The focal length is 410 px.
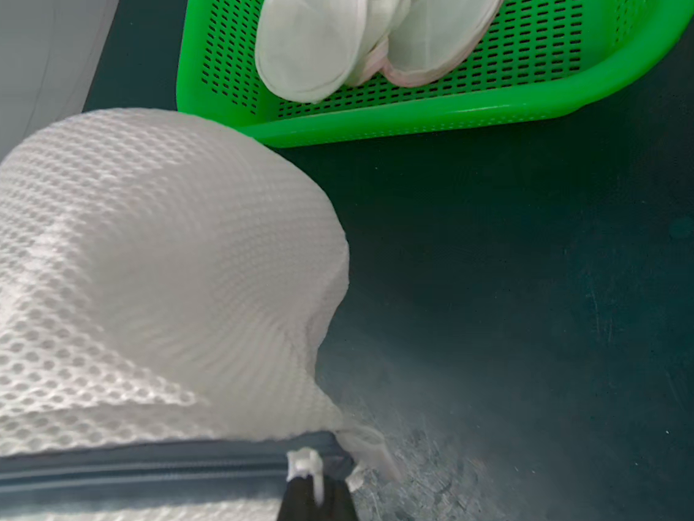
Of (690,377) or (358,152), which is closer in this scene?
(690,377)

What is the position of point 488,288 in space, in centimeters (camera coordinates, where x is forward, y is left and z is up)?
(33.4, -10.9, -2.1)

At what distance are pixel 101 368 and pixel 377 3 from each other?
0.35 meters

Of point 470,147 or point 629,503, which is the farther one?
point 470,147

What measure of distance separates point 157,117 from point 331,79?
0.883 ft

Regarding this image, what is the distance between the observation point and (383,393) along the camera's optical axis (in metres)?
0.35

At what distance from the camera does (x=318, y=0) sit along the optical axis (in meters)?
0.38

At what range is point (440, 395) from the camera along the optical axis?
33.3cm

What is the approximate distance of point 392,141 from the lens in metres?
0.39

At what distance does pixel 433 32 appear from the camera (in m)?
0.37

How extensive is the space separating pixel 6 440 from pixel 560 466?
0.32m

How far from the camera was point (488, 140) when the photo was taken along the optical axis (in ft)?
1.16

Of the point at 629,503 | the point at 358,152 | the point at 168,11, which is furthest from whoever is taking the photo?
the point at 168,11

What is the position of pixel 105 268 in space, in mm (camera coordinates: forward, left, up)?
(97, 59, -2)

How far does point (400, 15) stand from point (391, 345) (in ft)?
0.85

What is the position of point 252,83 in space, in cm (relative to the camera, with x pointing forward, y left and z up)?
(44.3, 10.3, 17.8)

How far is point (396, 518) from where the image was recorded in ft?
1.08

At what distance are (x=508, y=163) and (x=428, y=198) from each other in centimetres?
6.5

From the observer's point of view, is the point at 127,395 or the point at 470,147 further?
the point at 470,147

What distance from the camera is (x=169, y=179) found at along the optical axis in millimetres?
117

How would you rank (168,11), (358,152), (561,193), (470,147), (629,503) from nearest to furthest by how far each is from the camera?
(629,503) → (561,193) → (470,147) → (358,152) → (168,11)

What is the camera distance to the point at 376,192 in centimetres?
38.7
